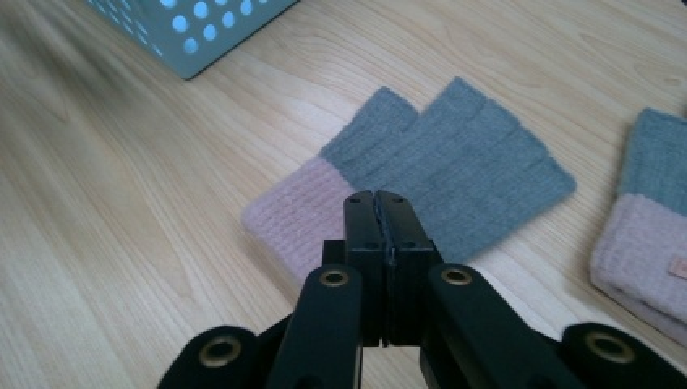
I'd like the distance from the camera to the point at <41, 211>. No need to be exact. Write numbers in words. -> nineteen centimetres
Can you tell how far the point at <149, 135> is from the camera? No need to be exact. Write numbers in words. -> twenty-one centimetres
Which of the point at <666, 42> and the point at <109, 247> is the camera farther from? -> the point at <666, 42>
